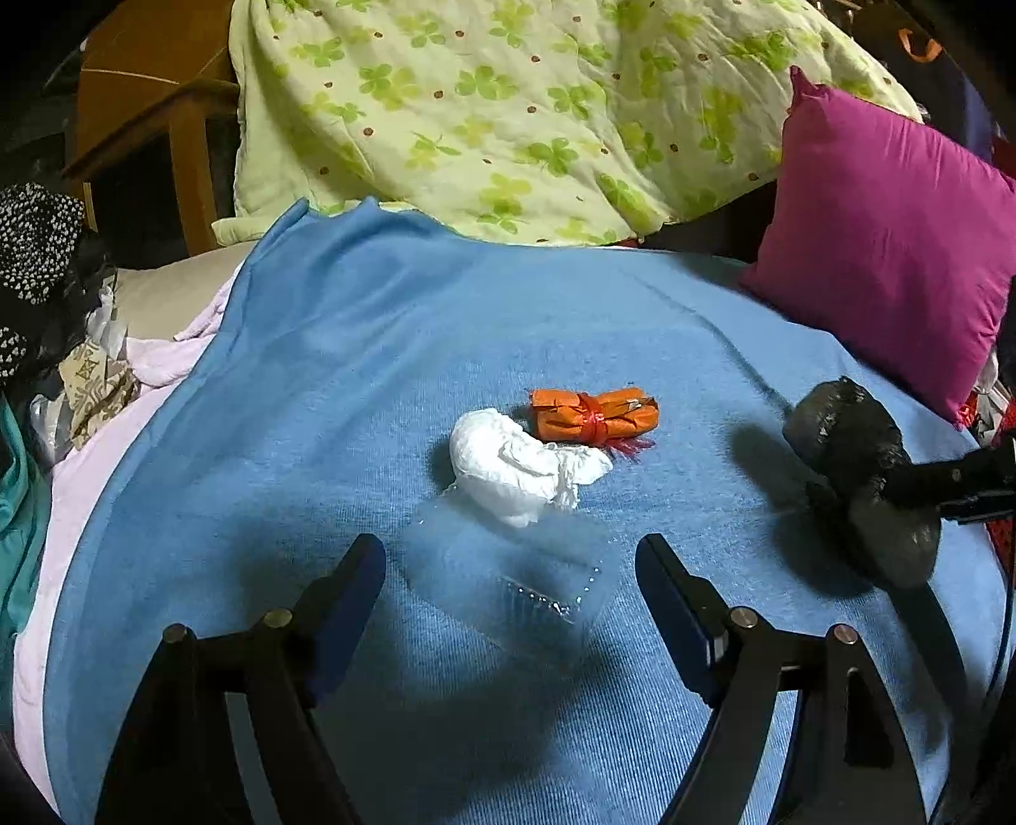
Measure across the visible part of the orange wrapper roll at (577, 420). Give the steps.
Real size ≈ 7.0 cm
Edges: (533, 421), (659, 419)
Apparent size = √((659 − 533)² + (421 − 419)²) = 126 px
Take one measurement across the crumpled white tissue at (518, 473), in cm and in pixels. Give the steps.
Real size ≈ 6.2 cm
Edges: (449, 446), (578, 497)
Apparent size = √((578 − 449)² + (497 − 446)²) = 139 px
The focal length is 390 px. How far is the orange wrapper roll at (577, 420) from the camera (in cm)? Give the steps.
Distance from the camera = focal length × real size ÷ apparent size = 390 × 7.0 ÷ 126 = 21.7 cm
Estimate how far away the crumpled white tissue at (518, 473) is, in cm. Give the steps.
Distance from the camera = focal length × real size ÷ apparent size = 390 × 6.2 ÷ 139 = 17.4 cm
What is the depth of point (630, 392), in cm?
22.2
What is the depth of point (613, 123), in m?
0.616
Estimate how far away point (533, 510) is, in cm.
16.8
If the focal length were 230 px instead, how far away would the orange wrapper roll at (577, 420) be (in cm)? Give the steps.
Distance from the camera = focal length × real size ÷ apparent size = 230 × 7.0 ÷ 126 = 12.8 cm
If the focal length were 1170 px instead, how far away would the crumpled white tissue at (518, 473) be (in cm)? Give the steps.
Distance from the camera = focal length × real size ÷ apparent size = 1170 × 6.2 ÷ 139 = 52.2 cm
